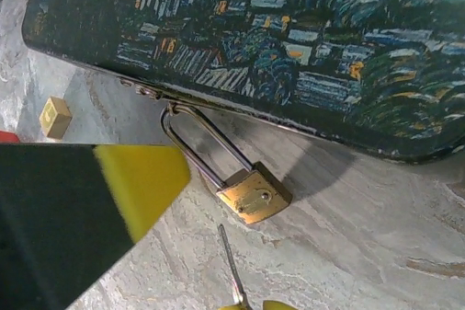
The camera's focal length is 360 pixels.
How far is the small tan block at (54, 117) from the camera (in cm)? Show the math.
Real size: about 4.0 cm
Edge pixels: (45, 136), (63, 100)
Size in pixels = sqrt((63 - 45)^2 + (136 - 100)^2) = 40 px
Distance = focal length * real size / size in pixels = 360 * 4.0 / 40 = 36.0 cm
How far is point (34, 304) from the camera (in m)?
0.12
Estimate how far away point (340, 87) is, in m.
0.08
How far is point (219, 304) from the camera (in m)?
0.21
